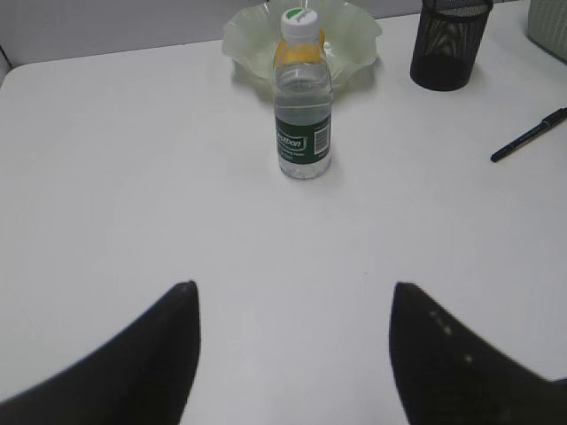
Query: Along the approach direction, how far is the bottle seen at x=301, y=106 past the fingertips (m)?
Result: about 0.310 metres
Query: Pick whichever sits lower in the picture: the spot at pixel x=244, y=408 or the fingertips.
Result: the spot at pixel x=244, y=408
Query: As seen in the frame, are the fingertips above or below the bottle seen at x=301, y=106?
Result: below
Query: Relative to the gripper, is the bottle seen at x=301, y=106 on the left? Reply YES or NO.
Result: NO
